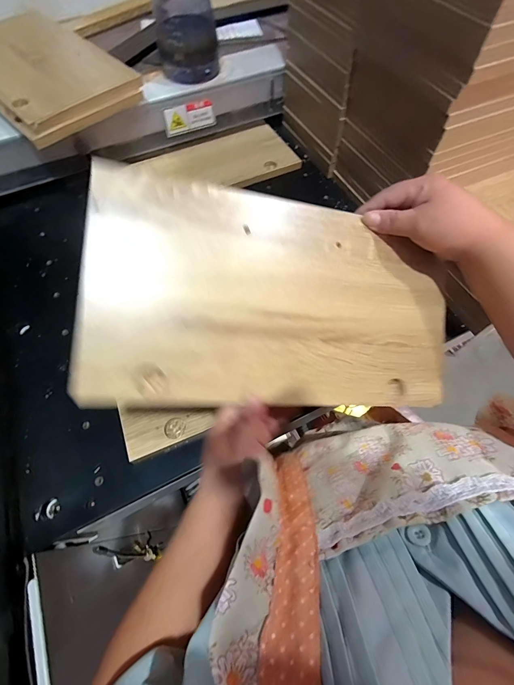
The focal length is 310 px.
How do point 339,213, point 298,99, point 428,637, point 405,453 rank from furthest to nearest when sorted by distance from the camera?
point 298,99, point 339,213, point 405,453, point 428,637

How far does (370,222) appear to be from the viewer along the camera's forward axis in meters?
0.324

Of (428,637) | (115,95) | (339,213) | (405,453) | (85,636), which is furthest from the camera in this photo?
(115,95)

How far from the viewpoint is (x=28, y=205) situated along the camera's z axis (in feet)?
1.929

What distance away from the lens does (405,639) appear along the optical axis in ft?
0.478

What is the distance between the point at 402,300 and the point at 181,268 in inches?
9.18

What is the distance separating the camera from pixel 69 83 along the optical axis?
19.76 inches

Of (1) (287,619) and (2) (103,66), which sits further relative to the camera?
(2) (103,66)

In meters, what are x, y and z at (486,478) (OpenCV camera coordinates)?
(0.139, 0.083, 0.190)

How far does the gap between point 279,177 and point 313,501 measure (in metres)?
0.584

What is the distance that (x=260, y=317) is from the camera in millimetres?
292

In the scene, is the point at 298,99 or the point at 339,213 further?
the point at 298,99

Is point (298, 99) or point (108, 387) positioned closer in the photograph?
point (108, 387)

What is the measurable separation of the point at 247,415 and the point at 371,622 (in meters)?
0.159

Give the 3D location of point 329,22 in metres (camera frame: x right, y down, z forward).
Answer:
(0.106, -0.472, 0.460)

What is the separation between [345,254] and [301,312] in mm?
79

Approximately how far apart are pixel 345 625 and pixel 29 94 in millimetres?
742

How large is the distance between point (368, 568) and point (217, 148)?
718 mm

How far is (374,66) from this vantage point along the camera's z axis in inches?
16.59

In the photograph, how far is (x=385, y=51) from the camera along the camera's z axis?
15.56 inches

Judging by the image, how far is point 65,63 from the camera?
0.527 m

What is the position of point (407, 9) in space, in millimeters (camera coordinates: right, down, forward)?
(167, -369, 346)

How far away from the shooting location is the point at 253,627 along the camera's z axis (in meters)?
0.159
